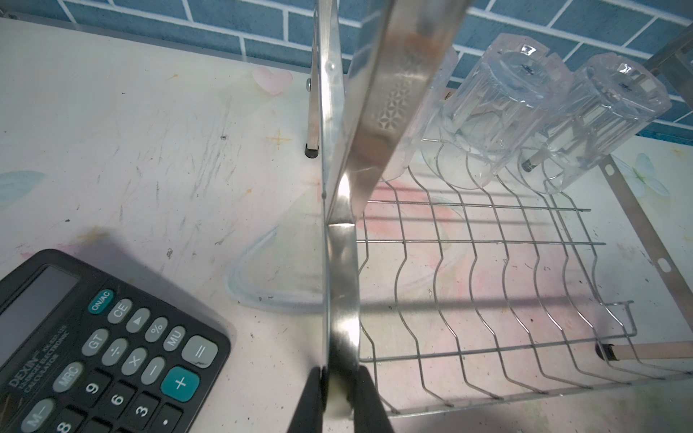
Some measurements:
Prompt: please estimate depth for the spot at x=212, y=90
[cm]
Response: 30.3 cm

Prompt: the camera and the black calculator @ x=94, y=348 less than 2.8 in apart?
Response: no

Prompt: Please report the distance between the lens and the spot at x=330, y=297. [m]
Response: 0.079 m

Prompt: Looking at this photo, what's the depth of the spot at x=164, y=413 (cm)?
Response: 16.7 cm

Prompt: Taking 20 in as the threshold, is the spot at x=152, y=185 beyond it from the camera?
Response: no

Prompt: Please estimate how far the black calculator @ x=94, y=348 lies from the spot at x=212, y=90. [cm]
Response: 27.8 cm

